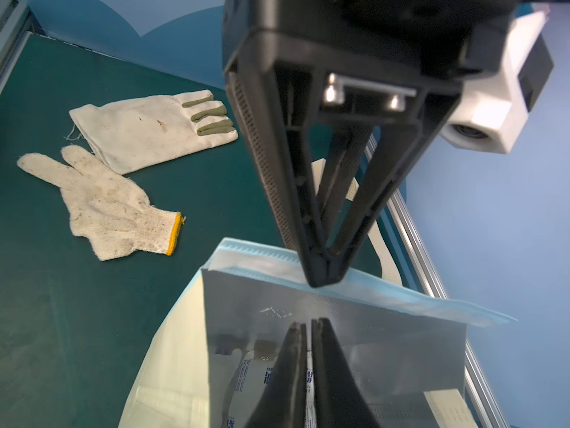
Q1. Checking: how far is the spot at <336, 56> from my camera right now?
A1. I'd estimate 64 mm.

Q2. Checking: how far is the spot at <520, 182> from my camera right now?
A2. I'd estimate 387 mm.

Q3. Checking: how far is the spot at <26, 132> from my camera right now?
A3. I'd estimate 371 mm.

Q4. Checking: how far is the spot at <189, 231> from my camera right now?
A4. I'd estimate 402 mm.

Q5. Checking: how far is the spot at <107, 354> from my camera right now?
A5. I'd estimate 296 mm.

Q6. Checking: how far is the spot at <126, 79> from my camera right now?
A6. I'd estimate 494 mm.

